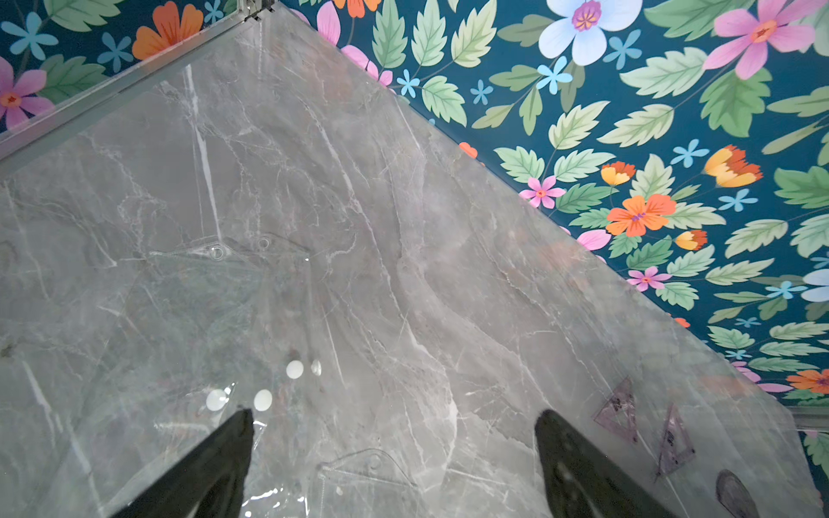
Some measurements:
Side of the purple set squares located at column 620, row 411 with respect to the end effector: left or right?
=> Should be right.
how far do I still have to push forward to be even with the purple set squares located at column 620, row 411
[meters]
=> Something like 0.183 m.
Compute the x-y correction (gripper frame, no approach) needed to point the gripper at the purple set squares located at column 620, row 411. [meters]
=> Go 0.279 m right and 0.238 m down.
